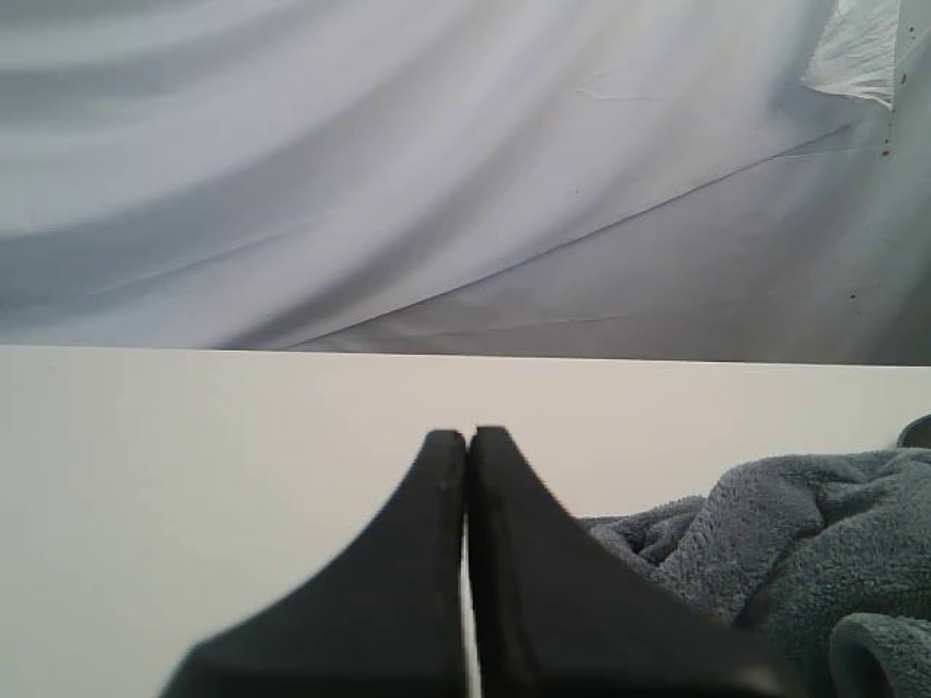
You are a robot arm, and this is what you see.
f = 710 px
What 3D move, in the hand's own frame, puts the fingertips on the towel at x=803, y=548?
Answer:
Approximately 9.1 centimeters right, 5.6 centimeters down and 6.1 centimeters forward.
